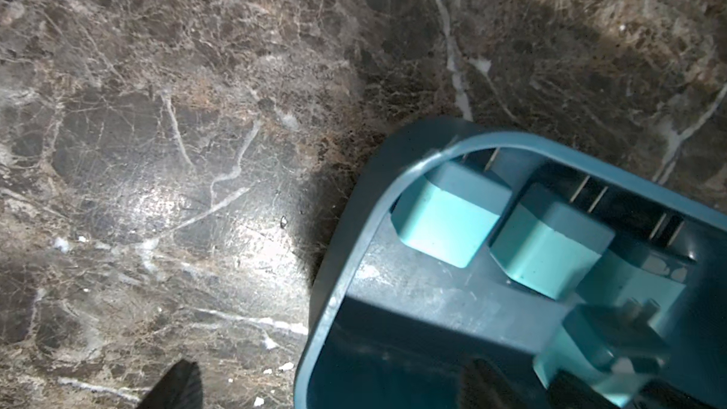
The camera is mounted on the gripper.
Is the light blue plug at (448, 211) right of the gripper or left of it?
right

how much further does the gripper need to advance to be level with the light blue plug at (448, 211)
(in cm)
approx. 9cm

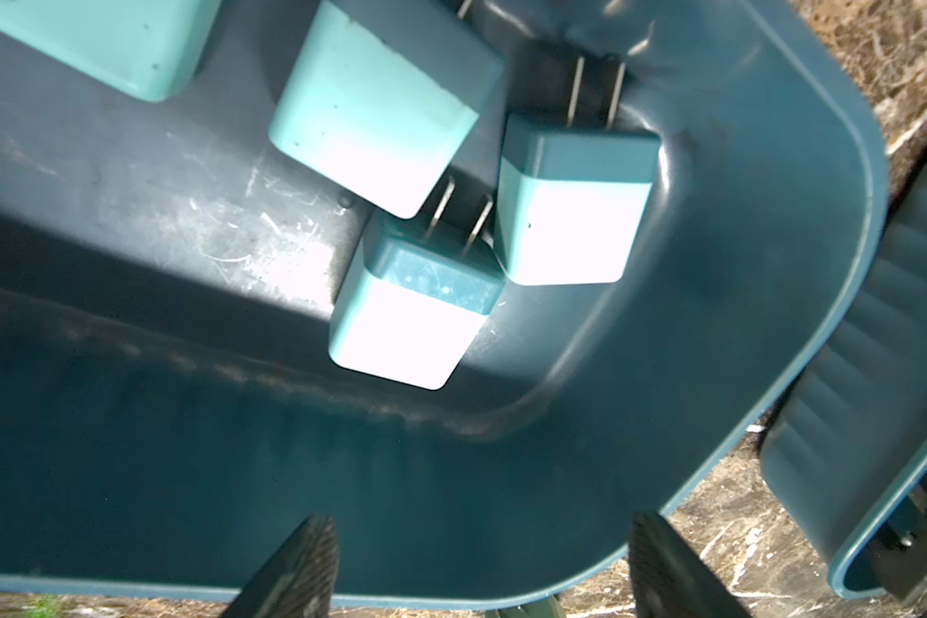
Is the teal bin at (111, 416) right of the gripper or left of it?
left

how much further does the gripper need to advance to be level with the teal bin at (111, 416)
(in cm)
approx. 3cm

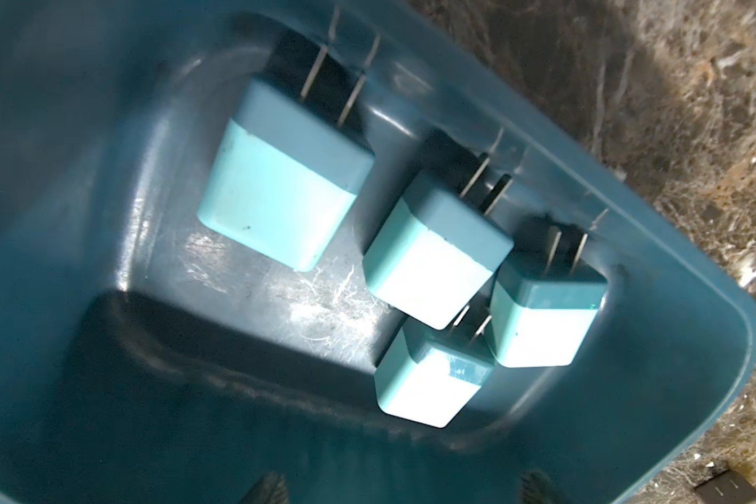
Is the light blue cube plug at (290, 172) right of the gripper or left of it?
left

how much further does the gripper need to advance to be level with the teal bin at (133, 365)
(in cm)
approx. 6cm

